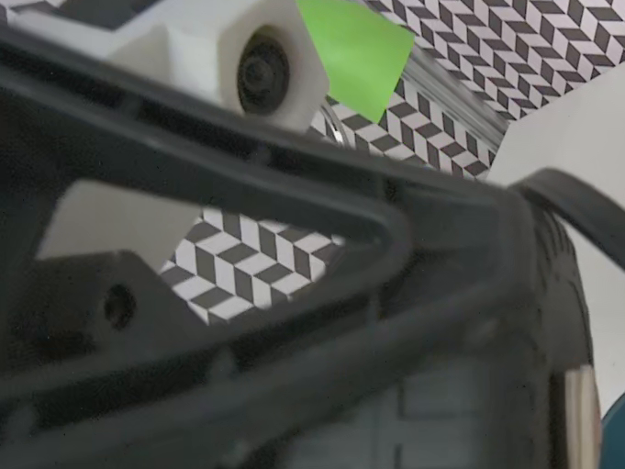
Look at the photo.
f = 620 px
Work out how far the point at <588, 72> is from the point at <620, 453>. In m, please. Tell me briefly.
Straight line: 0.453 m.
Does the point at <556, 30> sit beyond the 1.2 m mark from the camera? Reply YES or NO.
NO
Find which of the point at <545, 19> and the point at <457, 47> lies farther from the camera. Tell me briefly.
The point at <457, 47> is further away.
